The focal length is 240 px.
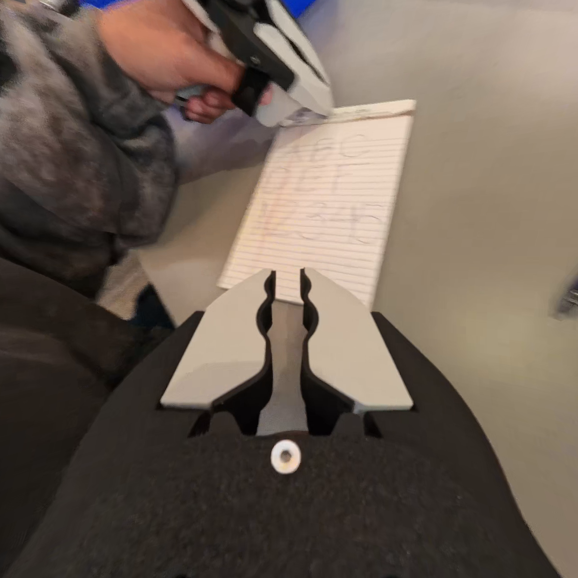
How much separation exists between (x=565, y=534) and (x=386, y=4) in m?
0.475

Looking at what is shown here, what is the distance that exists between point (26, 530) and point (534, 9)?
559mm

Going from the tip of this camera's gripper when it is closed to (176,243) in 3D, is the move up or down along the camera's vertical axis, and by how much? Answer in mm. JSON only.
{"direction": "up", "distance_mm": 38}

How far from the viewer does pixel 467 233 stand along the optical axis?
0.551ft

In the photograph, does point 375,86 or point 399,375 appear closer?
point 399,375

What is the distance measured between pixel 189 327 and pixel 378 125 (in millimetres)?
245

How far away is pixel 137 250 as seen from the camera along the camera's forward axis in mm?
275

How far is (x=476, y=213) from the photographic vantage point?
17.1cm

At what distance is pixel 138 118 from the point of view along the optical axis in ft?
0.720

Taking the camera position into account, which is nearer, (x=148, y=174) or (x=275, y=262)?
(x=275, y=262)

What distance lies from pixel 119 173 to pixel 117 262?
14.7 centimetres

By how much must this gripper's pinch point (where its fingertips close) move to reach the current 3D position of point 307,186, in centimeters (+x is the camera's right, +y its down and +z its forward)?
(1.8, -8.6, 8.4)

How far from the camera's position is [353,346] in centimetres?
7.9

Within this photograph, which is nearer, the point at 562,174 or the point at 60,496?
the point at 60,496

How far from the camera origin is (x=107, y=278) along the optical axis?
4.496ft

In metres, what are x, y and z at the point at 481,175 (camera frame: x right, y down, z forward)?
(0.141, -0.083, 0.178)

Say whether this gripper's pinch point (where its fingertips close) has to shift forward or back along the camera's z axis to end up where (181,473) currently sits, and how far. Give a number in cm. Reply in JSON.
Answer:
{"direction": "back", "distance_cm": 9.7}

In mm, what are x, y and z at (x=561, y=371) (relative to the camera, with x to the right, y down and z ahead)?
(146, 44, 130)

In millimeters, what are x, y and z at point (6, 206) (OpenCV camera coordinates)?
(-275, -80, 236)

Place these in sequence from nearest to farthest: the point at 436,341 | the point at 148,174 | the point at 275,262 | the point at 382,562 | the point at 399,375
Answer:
the point at 382,562 → the point at 399,375 → the point at 436,341 → the point at 275,262 → the point at 148,174

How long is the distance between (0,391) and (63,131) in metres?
0.193

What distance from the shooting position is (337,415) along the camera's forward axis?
0.227 ft

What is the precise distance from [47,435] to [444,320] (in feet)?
0.957

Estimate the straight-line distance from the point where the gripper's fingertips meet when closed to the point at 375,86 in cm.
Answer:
23.4

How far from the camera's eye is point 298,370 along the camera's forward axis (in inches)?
6.85

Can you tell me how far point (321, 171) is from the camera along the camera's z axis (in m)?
0.228

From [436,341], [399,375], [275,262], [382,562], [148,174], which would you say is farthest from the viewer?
[148,174]
